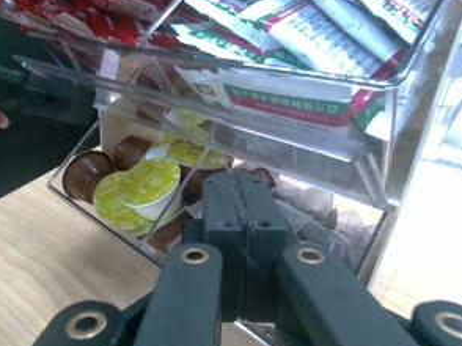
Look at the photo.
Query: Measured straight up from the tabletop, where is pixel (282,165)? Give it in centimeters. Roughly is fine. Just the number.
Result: 13
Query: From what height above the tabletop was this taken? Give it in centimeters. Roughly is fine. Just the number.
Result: 25
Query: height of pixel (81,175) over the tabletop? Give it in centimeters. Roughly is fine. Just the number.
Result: 8
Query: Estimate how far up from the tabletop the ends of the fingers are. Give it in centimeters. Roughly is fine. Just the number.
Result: 17
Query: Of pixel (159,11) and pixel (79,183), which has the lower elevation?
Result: pixel (79,183)
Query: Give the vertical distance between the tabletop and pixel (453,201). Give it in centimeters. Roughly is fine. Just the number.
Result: 0
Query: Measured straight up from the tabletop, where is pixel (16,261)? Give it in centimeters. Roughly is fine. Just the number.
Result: 0
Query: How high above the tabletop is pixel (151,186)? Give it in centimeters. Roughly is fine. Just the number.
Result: 9
